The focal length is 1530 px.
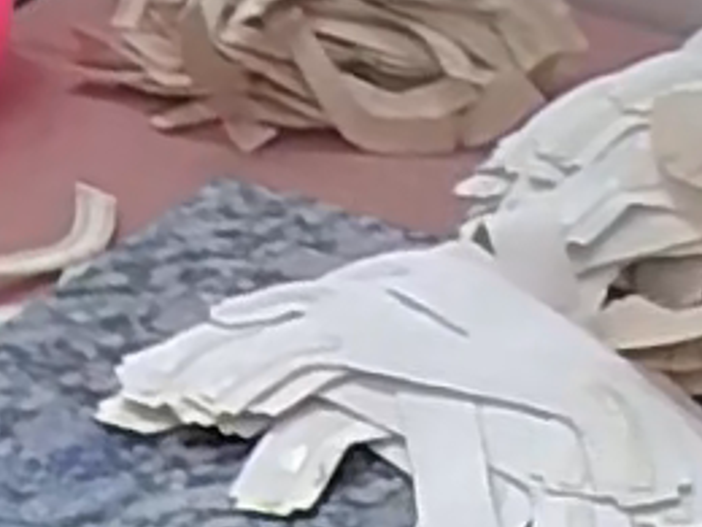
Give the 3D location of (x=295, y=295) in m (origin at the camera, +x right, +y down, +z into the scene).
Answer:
(-0.020, 0.012, 0.557)

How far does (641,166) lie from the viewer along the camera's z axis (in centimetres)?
57.9

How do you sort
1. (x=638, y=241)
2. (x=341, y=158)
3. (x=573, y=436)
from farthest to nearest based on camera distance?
(x=341, y=158)
(x=638, y=241)
(x=573, y=436)

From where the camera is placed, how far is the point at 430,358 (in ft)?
1.676

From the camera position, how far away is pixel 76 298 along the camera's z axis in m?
0.588

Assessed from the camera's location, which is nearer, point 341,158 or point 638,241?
point 638,241

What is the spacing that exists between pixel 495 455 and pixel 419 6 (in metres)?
0.349

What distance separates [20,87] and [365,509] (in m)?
0.417

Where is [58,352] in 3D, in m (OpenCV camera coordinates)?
(-0.104, 0.032, 0.558)

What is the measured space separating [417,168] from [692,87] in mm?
177

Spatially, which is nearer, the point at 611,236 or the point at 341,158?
the point at 611,236

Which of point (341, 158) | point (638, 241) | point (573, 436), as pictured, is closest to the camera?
point (573, 436)

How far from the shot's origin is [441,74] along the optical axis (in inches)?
29.63

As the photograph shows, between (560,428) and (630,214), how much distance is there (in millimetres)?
127

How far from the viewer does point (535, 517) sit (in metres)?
0.453

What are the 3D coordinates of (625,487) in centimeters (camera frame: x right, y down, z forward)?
(8.2, 6.7, 45.3)

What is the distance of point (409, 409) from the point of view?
498mm

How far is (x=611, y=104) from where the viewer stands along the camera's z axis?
0.612m

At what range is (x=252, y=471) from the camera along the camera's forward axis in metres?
0.490

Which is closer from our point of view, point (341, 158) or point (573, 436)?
point (573, 436)

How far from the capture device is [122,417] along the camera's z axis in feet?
1.708

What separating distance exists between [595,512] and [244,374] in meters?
0.132

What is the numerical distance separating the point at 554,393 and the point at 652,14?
0.405 meters
